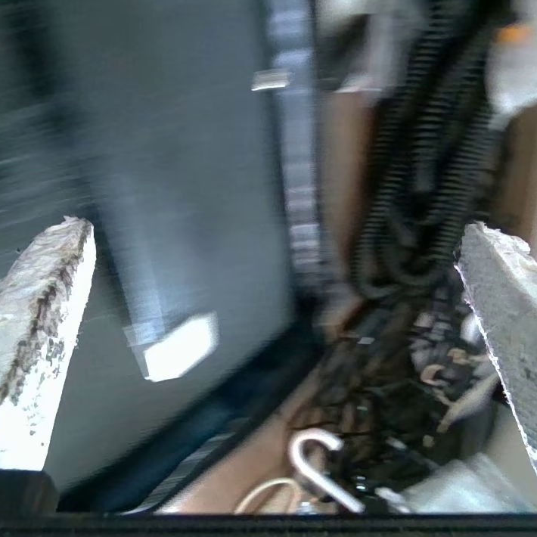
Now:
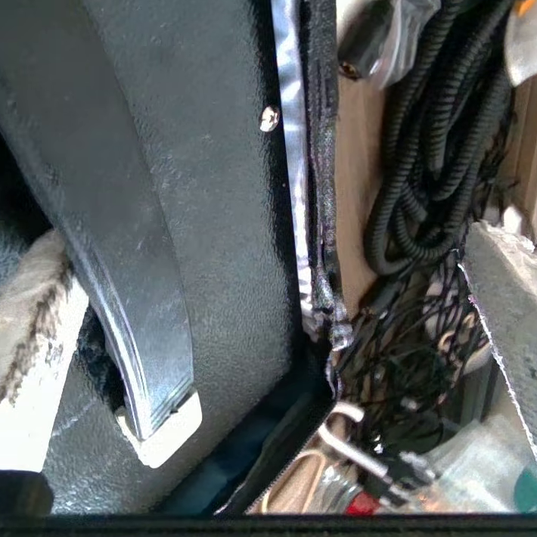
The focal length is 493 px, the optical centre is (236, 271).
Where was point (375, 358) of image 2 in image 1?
[358, 388]
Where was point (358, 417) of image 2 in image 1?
[336, 447]
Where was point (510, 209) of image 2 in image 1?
hidden
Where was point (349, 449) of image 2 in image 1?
[328, 484]
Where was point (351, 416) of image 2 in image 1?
[329, 445]
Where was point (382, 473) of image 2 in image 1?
[359, 510]
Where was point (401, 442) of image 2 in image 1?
[385, 481]
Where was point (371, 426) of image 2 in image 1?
[353, 463]
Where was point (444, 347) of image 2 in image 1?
[432, 382]
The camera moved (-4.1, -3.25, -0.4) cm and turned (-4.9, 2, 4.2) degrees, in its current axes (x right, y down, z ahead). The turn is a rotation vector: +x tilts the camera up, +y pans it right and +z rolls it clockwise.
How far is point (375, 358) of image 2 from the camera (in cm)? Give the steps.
In image 1: (358, 388)
Lens distortion: small
With the camera's turn undone = (358, 388) rotated by (4.9, -2, -4.2) degrees = (345, 335)
Disparity in x = 345 − 375 = -30 px
Pixels from centre = 345 − 236 = 109 px
Depth = (focal length × move right − pixels from centre × move ahead) ÷ disparity = (493 × (-4.1) − 109 × (-0.4)) ÷ (-30) = (-2021.3 − (-43.6)) ÷ (-30) = -1977.7 ÷ (-30) = 65.9 cm
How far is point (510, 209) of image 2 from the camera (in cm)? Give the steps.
In image 1: hidden, so can't triangulate
Estimated depth ≈ 73.0 cm
